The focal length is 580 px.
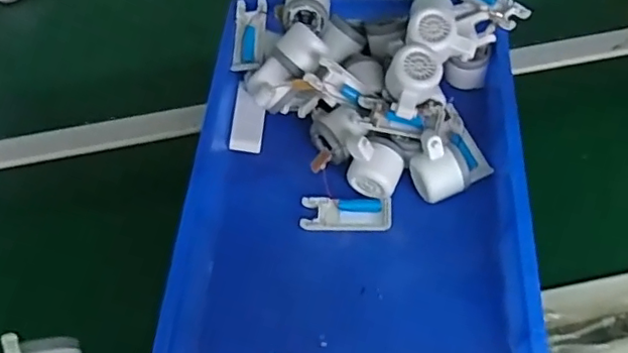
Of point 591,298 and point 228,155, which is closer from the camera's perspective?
point 591,298

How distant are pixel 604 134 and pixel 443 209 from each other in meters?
0.240

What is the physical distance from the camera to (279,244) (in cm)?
67.1

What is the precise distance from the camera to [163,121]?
79.6 centimetres

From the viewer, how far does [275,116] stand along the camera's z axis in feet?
2.456

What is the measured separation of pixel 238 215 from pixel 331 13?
0.294 m

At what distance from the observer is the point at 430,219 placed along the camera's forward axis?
0.660 meters

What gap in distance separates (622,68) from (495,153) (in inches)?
8.92

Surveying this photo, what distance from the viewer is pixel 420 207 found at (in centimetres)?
66.8

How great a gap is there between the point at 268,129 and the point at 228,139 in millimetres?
52

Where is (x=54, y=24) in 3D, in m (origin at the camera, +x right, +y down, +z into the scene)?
(-0.409, -0.241, 0.958)

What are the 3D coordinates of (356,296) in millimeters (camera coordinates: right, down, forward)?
(48, 131, 634)

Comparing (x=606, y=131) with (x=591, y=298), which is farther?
(x=606, y=131)

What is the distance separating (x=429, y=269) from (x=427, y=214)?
66 mm

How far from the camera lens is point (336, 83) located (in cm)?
70.4

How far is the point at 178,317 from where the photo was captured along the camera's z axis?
0.574m

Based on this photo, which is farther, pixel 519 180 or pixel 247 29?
pixel 247 29

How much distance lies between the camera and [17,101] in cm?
90.6

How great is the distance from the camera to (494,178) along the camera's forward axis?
0.671 m

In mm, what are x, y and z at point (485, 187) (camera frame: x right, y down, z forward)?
(201, 13, 668)

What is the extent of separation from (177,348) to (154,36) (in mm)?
588
